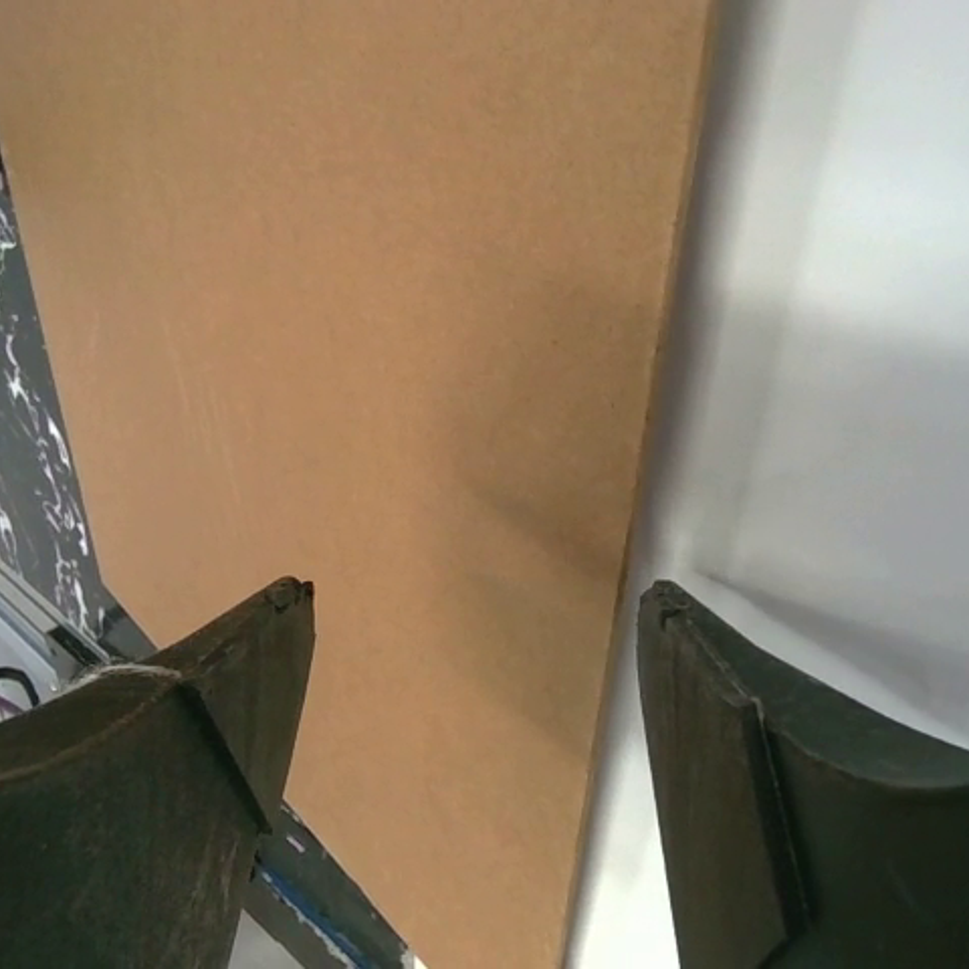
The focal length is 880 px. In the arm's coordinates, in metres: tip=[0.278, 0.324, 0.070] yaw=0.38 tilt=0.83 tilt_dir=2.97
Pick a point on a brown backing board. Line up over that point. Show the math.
Brown backing board: at (350, 192)
Where the gripper would land: (565, 539)
Error right in the picture ≈ -0.059 m
Error up in the picture ≈ 0.057 m
Picture right, in the arm's axes = (cos(yaw), sin(yaw)) = (cos(0.38), sin(0.38)) = (0.929, 0.371)
Picture up, in the arm's axes = (-sin(yaw), cos(yaw)) = (-0.371, 0.929)
Move = error right × picture right + error up × picture up = -0.059 × (0.929, 0.371) + 0.057 × (-0.371, 0.929) = (-0.076, 0.031) m
Goal = tip + move = (0.278, 0.324) + (-0.076, 0.031) = (0.202, 0.355) m
Distance to move = √((-0.076)² + 0.031²) = 0.082 m
Already lined up (within 0.02 m)? 0.082 ≥ 0.02, so no
